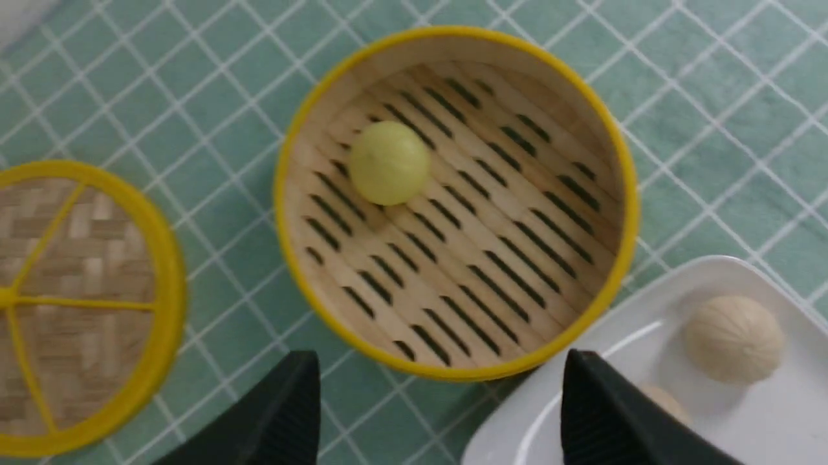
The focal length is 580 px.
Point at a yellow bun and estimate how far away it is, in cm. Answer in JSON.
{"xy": [389, 162], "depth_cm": 37.2}
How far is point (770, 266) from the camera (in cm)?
38.4
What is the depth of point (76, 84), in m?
0.502
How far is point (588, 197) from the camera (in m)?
0.385
